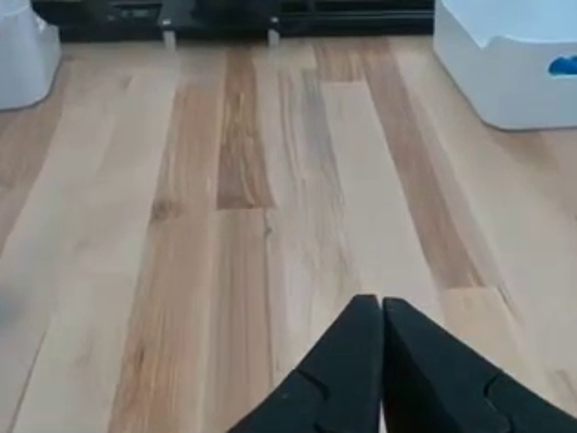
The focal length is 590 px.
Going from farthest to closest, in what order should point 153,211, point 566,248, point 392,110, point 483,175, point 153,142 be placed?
point 392,110
point 153,142
point 483,175
point 153,211
point 566,248

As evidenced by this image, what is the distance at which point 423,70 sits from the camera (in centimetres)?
57.5

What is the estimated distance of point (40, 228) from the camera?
1.301 ft

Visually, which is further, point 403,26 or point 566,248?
point 403,26

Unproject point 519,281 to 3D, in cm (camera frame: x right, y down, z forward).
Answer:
(14.0, 3.9, 35.1)

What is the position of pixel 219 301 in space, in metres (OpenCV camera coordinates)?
(-0.039, 0.049, 0.345)

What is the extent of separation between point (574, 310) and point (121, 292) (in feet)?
0.860

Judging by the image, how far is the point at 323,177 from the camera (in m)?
0.437

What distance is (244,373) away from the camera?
0.305 meters

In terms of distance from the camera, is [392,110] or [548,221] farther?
[392,110]

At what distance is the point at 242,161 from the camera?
0.455 m

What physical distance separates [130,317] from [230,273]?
0.063 m

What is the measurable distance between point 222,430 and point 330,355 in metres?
0.222

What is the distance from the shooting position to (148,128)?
49.2 cm

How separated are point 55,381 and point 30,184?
18.0cm

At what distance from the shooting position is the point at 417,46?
617mm

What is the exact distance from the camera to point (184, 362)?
0.312 m

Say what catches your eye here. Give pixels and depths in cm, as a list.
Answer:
- white bin [523, 73]: 44.8 cm
